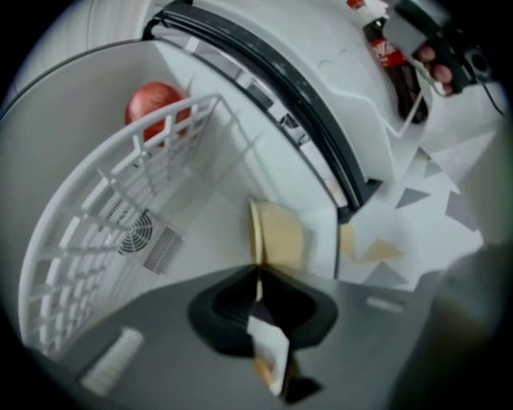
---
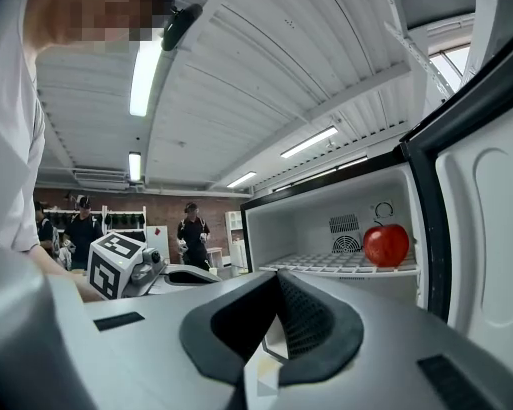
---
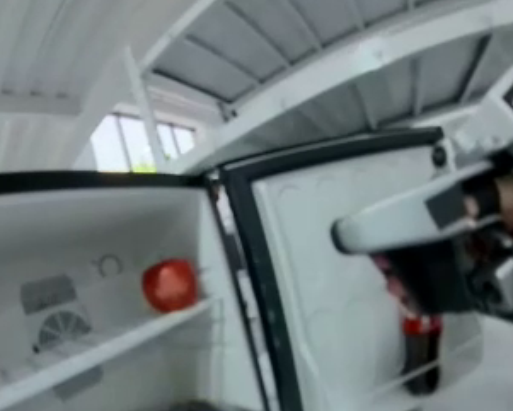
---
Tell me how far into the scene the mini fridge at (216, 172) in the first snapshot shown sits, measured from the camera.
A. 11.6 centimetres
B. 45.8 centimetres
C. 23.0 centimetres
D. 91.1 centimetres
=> C
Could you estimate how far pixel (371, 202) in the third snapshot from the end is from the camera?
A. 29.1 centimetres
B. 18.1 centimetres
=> B
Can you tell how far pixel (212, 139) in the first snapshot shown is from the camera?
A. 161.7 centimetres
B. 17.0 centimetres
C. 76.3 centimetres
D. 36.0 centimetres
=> B
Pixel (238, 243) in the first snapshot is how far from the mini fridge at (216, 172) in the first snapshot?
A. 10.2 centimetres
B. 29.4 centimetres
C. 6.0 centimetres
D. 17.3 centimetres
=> D
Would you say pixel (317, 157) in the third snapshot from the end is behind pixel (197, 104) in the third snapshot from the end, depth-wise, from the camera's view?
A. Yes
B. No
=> A
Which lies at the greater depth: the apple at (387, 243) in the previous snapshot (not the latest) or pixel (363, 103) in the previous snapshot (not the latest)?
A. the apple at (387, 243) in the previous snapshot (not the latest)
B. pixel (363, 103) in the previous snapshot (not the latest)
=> B
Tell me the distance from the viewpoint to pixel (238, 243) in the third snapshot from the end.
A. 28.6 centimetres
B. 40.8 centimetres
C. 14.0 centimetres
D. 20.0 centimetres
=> A
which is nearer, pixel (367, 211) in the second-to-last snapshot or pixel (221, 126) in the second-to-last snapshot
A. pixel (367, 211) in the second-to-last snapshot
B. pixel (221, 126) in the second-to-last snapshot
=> A
